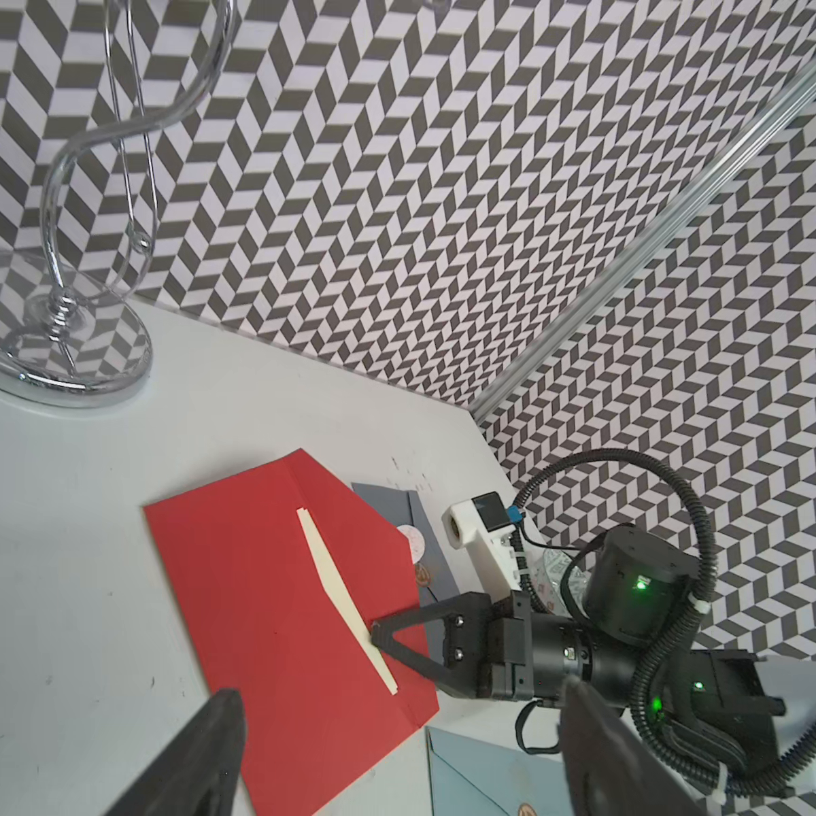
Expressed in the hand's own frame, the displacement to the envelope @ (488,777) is nine centimetres to the right, thirty-four centimetres down and seventeen centimetres forward.
